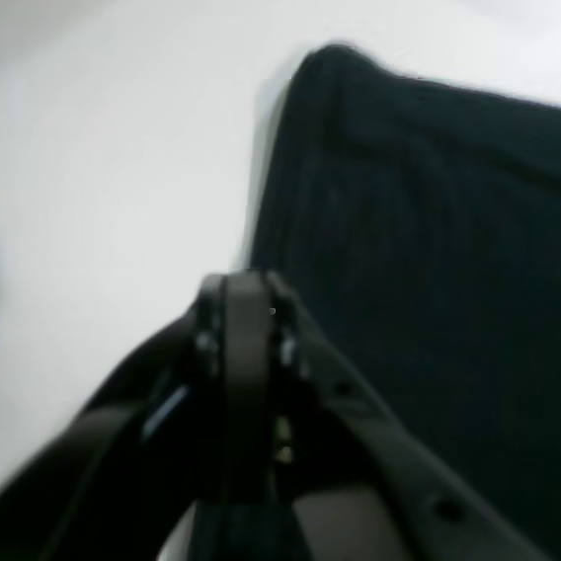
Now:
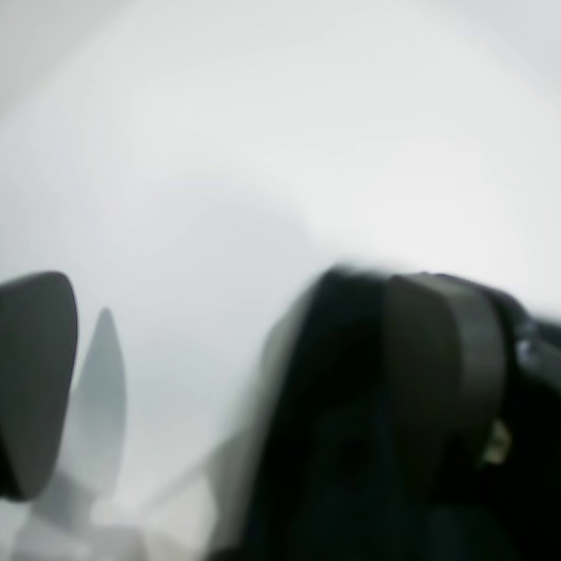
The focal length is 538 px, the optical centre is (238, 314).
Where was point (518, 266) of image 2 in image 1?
[432, 51]
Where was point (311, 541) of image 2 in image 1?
[319, 186]
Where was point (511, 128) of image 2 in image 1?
out of view
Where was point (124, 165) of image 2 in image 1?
[214, 4]
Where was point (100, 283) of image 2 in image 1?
[198, 59]
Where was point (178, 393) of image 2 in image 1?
[242, 112]
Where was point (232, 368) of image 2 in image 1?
[273, 101]
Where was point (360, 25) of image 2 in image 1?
out of view
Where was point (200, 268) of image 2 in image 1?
[256, 52]
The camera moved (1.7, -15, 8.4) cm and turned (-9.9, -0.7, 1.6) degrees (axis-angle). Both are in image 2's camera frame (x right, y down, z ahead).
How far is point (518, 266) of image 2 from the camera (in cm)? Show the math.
In image 1: (432, 51)
Lens distortion: small
Without the rotation = (432, 51) rotated by (9.9, 0.7, -1.6) degrees = (452, -84)
Shift in y = -84 - 266 = -350 px
Pixels from centre = -84 - 314 = -398 px
Depth = (focal length · move down - pixels from centre · move ahead) / shift = (538 · (-15) - (-398) · 8.4) / (-350) = (-8070 - (-3343.2)) / (-350) = -4726.8 / (-350) = 13.5 cm
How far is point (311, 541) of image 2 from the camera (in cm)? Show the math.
In image 1: (319, 186)
Lens distortion: small
Without the rotation = (319, 186) rotated by (9.9, 0.7, -1.6) degrees = (326, 80)
Shift in y = 80 - 541 = -461 px
Pixels from centre = 80 - 314 = -234 px
Depth = (focal length · move down - pixels from centre · move ahead) / shift = (538 · (-15) - (-234) · 8.4) / (-461) = (-8070 - (-1965.6)) / (-461) = -6104.4 / (-461) = 13.2 cm
